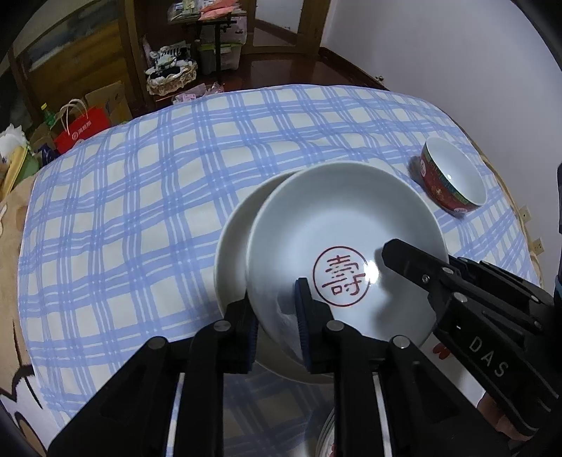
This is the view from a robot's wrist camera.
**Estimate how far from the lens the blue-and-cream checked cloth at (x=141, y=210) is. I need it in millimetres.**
187 mm or so.

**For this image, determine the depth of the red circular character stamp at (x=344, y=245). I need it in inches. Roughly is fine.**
6 in.

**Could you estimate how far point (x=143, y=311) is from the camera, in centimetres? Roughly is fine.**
About 15 cm.

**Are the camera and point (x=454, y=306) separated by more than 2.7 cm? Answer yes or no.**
yes

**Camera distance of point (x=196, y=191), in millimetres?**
Roughly 195 mm from the viewpoint.

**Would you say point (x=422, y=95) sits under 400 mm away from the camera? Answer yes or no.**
no

